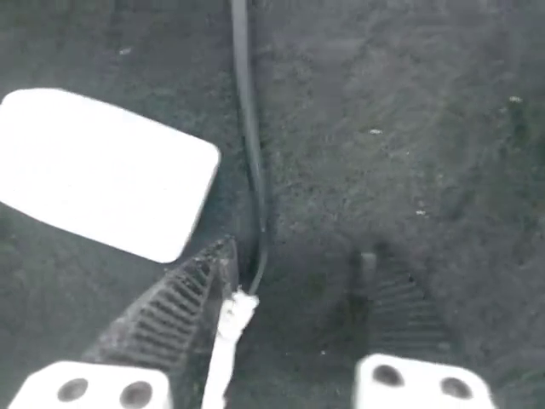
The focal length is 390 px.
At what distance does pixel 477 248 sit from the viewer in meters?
0.11

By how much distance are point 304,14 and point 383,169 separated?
0.04m

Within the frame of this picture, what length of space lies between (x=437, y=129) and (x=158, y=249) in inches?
3.18

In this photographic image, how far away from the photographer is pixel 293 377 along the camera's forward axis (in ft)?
0.43

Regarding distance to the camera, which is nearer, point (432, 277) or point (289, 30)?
point (289, 30)

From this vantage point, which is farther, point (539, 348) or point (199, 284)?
point (539, 348)

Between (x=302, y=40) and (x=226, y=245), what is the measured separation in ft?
0.19

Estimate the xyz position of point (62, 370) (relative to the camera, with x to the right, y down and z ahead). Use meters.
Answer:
(-0.040, 0.033, 0.075)

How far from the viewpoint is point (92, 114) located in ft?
0.32

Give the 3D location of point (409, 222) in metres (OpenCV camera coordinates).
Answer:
(0.041, 0.007, 0.112)

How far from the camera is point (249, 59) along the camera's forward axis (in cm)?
9.8

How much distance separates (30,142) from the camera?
98mm

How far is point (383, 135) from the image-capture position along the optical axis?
4.08 inches

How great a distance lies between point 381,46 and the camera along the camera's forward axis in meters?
0.10

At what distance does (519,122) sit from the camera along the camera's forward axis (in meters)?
0.10

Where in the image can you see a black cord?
(248, 128)

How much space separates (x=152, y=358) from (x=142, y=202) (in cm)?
3.9
